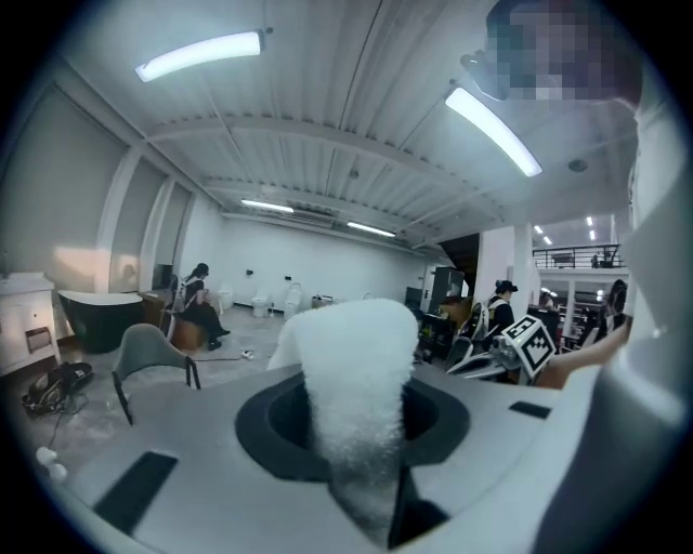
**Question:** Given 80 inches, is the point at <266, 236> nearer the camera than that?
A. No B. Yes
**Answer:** A.

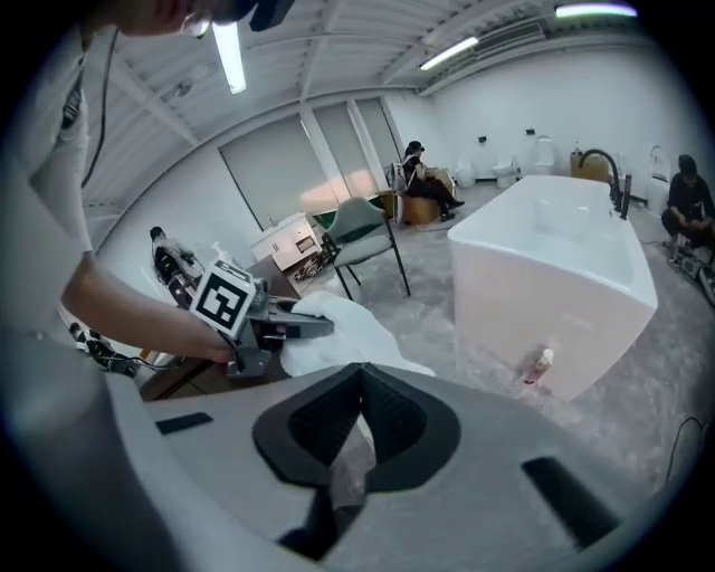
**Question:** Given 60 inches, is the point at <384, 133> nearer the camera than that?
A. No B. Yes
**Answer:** A.

